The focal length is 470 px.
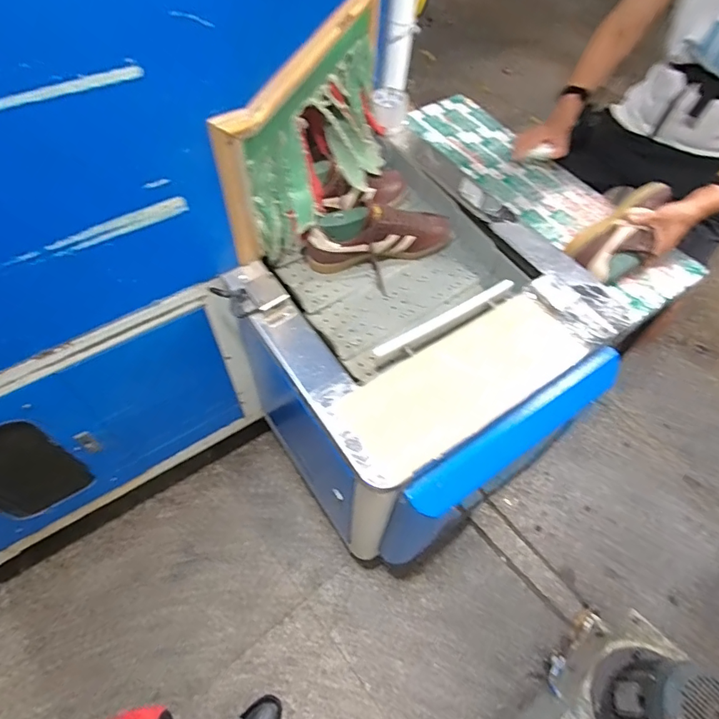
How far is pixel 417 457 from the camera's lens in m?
0.714

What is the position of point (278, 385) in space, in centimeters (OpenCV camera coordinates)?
(-22.0, 7.0, 128.7)

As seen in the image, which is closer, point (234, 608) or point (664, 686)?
point (664, 686)

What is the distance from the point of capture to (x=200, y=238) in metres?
0.809

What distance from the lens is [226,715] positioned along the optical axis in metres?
1.154

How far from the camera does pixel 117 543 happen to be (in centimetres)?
136.0

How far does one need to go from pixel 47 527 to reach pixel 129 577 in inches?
11.12

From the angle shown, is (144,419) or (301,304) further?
(144,419)

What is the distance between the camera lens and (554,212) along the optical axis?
113.9cm

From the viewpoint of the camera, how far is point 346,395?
764 millimetres

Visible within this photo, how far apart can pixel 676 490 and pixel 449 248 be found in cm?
118.2

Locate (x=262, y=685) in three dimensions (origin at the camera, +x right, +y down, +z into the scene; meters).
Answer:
(-0.244, 0.819, 1.191)

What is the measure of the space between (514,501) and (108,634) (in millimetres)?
1197

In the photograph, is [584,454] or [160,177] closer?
[160,177]

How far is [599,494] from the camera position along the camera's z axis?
1.526m

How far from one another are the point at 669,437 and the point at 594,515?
1.462 ft

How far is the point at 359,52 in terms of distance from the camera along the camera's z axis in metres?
0.981

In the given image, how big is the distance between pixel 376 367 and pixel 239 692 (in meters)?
0.933

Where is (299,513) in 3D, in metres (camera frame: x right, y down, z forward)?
(-0.180, 0.464, 1.428)

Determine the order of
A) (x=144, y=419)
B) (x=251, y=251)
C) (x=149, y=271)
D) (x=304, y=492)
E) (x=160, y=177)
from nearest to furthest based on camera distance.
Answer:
(x=160, y=177), (x=149, y=271), (x=251, y=251), (x=144, y=419), (x=304, y=492)

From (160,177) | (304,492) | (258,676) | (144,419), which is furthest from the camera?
(304,492)

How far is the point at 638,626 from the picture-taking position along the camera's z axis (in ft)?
3.564

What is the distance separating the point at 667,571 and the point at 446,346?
1.141m
